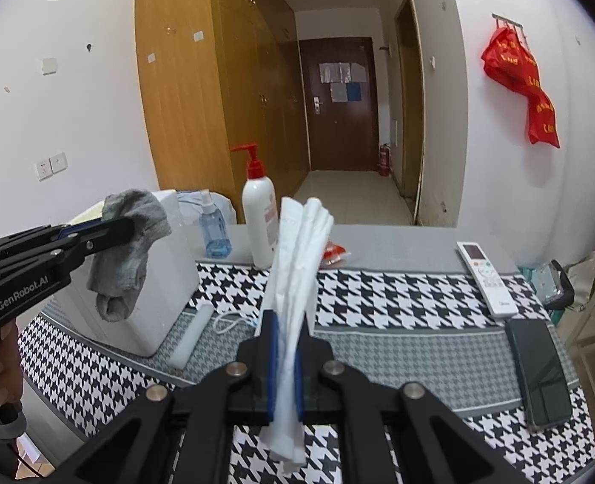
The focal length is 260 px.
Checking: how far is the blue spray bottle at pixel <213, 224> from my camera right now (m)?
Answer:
0.446 metres
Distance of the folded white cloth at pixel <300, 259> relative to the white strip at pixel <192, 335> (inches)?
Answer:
9.7 inches
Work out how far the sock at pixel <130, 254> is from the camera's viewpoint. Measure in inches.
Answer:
6.2 inches
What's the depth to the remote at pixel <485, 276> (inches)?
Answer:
12.8 inches
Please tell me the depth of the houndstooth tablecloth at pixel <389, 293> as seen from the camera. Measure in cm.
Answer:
35.2 centimetres
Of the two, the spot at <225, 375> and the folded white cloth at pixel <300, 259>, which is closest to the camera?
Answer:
The spot at <225, 375>
